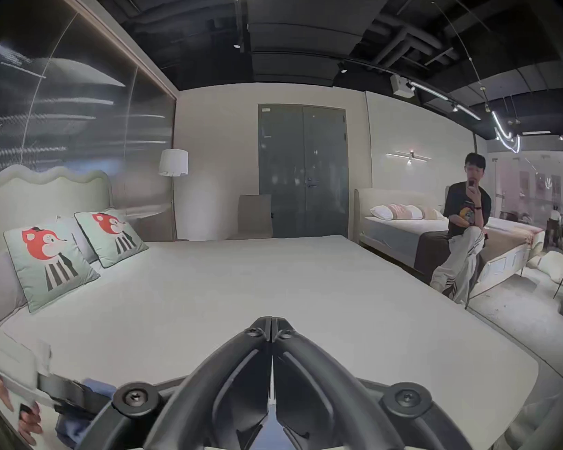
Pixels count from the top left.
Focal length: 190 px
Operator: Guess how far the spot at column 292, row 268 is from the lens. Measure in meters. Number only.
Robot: 0.814
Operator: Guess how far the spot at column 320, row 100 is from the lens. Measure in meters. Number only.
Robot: 2.770
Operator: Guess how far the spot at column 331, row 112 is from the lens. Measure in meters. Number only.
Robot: 2.815
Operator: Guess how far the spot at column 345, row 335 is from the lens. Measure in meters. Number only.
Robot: 0.385
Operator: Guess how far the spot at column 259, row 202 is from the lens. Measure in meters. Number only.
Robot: 2.107
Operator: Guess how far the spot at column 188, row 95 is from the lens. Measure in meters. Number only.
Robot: 2.562
